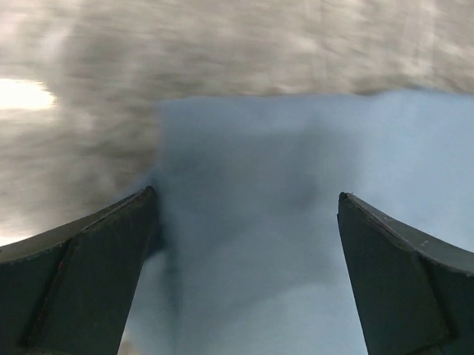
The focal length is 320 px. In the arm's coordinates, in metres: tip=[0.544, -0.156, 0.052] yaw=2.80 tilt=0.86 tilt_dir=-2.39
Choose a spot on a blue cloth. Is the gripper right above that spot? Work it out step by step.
Blue cloth: at (247, 278)
Where the gripper would land: (223, 186)
Offset right in the picture ≈ 0.016 m
Offset up in the picture ≈ -0.059 m
Picture right, in the arm's axes = (cos(yaw), sin(yaw)) = (cos(2.80), sin(2.80)) = (-0.942, 0.335)
Picture up, in the arm's axes = (-sin(yaw), cos(yaw)) = (-0.335, -0.942)
Move = offset right × picture right + offset up × picture up = 0.016 × (-0.942, 0.335) + (-0.059) × (-0.335, -0.942) = (0.005, 0.061) m
Goal = tip + move = (0.544, -0.156) + (0.005, 0.061) = (0.549, -0.095) m
Distance to move = √(0.005² + 0.061²) = 0.061 m
Lined up (within 0.02 m)? 0.061 ≥ 0.02, so no
